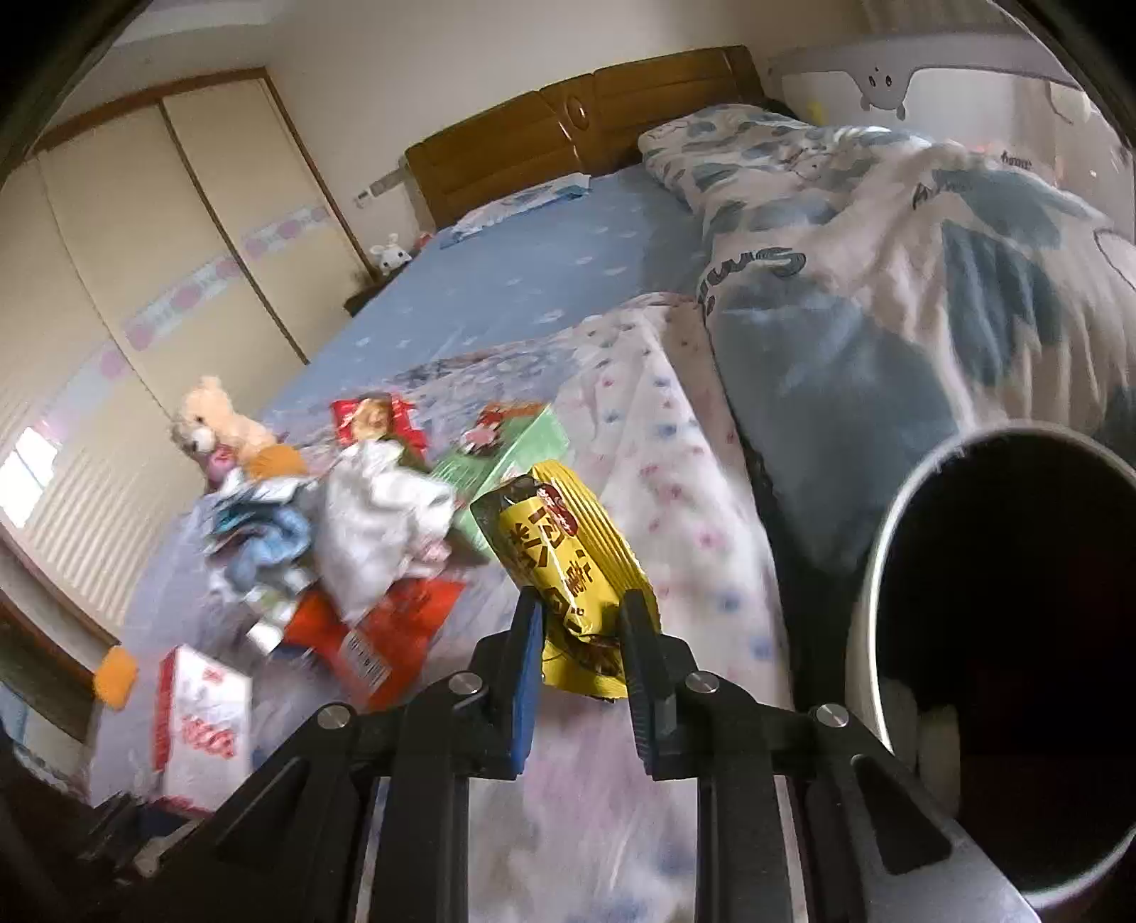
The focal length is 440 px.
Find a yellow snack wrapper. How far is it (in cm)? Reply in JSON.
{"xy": [565, 554], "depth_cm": 11.4}
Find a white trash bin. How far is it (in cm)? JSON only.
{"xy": [874, 569], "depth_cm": 12.0}
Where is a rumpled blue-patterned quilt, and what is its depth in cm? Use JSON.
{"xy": [888, 270], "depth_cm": 21.7}
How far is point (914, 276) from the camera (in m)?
0.204
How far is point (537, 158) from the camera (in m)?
1.661
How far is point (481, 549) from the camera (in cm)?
20.4
